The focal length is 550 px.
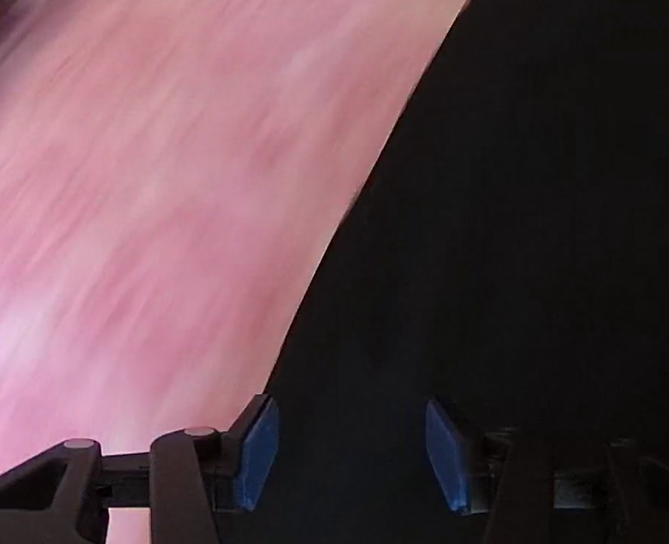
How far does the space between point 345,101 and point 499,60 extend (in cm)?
7.8

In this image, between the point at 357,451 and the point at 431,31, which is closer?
the point at 357,451

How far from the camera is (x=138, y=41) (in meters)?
0.33

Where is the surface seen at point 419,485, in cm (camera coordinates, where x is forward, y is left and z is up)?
(17.9, -2.9, -7.4)

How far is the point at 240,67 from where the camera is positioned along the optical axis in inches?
11.42

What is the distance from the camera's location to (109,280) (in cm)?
26.2

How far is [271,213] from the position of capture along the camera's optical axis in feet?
0.82

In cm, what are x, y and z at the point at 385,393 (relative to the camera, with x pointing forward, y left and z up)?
(19.3, -1.8, -4.3)

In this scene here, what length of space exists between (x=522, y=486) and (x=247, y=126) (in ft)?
0.77

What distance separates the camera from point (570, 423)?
17.3 centimetres

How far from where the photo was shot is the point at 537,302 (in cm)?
19.0

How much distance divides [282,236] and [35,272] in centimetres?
15.2

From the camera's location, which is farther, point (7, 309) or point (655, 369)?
point (7, 309)

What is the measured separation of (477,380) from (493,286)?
36 millimetres

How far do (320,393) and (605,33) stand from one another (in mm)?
199

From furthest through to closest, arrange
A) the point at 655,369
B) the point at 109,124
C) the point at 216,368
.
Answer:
1. the point at 109,124
2. the point at 216,368
3. the point at 655,369

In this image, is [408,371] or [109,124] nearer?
[408,371]

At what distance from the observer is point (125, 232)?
0.887ft

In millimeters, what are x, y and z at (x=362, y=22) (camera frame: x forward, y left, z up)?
(279, -14, 136)

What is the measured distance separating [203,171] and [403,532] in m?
0.19

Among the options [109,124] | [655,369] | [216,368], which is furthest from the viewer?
[109,124]

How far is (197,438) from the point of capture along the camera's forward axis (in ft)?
0.34

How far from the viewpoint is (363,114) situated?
256 millimetres
